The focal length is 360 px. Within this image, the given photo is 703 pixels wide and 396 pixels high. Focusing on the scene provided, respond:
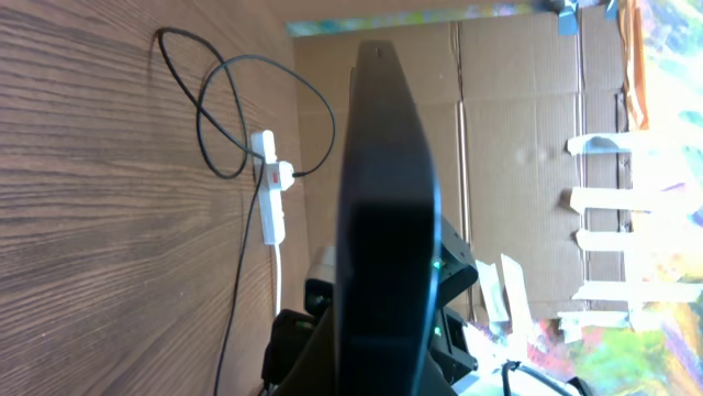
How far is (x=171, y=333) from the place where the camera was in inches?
14.38

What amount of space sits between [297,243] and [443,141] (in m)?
0.465

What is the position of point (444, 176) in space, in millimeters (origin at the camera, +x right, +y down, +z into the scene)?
(246, -59, 959)

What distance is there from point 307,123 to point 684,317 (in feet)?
3.678

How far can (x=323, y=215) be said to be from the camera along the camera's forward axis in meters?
0.999

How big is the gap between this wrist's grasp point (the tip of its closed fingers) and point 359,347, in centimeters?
4.1

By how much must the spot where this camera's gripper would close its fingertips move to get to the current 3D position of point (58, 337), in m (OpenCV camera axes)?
(-0.200, 0.061, 0.146)

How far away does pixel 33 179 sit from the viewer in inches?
9.09

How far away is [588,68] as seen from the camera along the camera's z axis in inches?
35.51

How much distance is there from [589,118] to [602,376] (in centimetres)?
69.9

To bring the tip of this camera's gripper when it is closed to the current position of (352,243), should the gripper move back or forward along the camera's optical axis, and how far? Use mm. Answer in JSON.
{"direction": "back", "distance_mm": 47}

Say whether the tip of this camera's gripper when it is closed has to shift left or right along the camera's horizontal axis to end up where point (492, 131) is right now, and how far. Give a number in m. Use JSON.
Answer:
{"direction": "right", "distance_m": 0.369}

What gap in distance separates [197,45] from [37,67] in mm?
241

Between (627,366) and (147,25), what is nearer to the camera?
(147,25)

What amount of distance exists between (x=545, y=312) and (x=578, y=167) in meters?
0.398

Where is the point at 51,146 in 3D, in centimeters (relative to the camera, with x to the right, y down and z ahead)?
(-20.9, -3.6, 24.5)

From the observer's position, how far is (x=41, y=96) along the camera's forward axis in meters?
0.240

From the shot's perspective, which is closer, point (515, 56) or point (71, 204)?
point (71, 204)

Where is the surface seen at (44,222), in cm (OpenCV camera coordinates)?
(-20.6, 1.6, 23.7)

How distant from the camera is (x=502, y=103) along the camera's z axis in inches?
36.54

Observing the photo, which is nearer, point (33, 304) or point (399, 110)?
point (399, 110)

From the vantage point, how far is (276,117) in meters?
0.775

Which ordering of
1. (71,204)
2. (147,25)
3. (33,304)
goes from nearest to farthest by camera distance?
(33,304), (71,204), (147,25)

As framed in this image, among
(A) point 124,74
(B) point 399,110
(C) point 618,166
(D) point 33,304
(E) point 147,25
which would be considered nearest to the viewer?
(B) point 399,110

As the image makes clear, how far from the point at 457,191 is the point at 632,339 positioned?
0.612 metres

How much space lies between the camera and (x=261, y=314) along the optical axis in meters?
0.611

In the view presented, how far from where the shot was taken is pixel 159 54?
0.375 m
